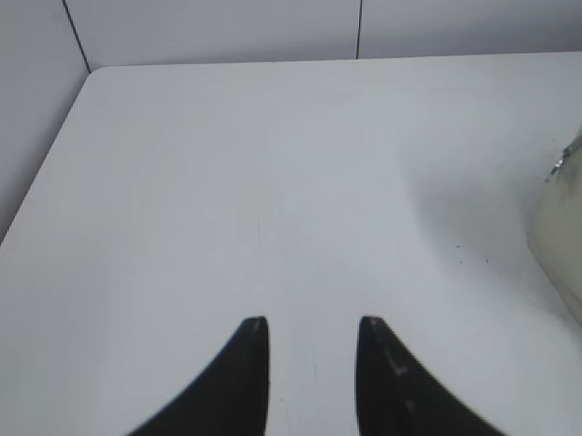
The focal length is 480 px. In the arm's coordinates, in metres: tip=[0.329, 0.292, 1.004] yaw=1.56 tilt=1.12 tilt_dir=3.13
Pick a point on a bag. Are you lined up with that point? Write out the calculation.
Bag: at (579, 222)
Spot straight below the gripper: below the image
Error right in the image ≈ 0.208 m
Error up in the image ≈ 0.200 m
Image right, in the arm's axes = (cos(yaw), sin(yaw)) = (cos(1.56), sin(1.56)) = (0.011, 1.000)
Image up, in the arm's axes = (-sin(yaw), cos(yaw)) = (-1.000, 0.011)
Move = error right × image right + error up × image up = 0.208 × (0.011, 1.000) + 0.200 × (-1.000, 0.011) = (-0.198, 0.210) m
Goal = tip + move = (0.329, 0.292) + (-0.198, 0.210) = (0.131, 0.502) m
Distance to move = √((-0.198)² + 0.210²) = 0.289 m
Lined up (within 0.02 m)? 0.289 ≥ 0.02, so no
